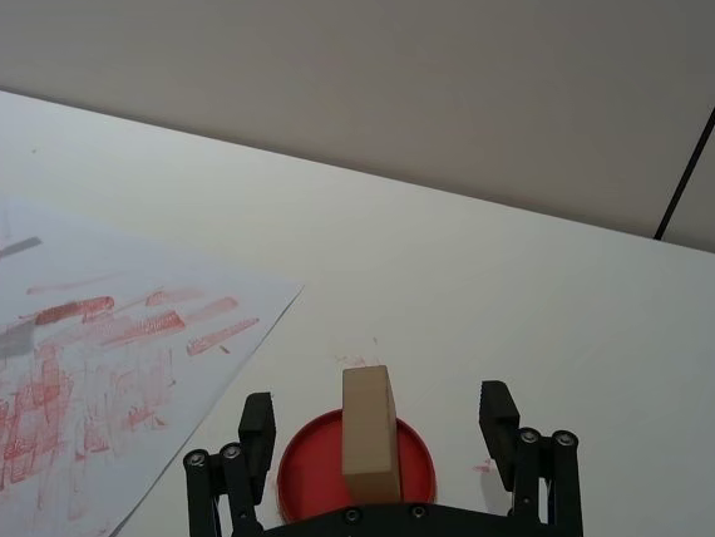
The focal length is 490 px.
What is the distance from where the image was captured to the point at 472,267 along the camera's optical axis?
1.030 ft

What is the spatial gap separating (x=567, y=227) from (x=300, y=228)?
7.41 inches

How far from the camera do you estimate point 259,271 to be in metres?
0.31

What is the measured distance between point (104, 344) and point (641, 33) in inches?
14.35

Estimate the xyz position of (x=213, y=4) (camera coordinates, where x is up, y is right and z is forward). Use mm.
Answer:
(211, -115, 396)

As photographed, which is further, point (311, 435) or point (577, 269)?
point (577, 269)

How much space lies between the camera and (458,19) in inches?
13.17

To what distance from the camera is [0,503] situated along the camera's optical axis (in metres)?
0.20

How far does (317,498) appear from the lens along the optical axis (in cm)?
19.0

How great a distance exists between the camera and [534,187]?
1.226 feet

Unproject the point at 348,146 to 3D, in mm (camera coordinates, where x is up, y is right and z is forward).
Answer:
(103, -8, 416)

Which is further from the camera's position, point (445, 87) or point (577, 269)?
point (445, 87)

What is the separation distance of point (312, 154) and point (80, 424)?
0.28 meters

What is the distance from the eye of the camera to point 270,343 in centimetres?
26.7

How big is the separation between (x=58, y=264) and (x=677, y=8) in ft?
1.35

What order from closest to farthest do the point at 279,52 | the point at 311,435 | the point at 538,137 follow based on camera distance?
the point at 311,435
the point at 538,137
the point at 279,52

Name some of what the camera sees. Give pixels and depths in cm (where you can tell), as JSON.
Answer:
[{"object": "stamp", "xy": [368, 432]}, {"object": "red round disc", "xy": [309, 469], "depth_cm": 19.9}]

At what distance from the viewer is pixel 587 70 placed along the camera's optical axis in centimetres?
32.1
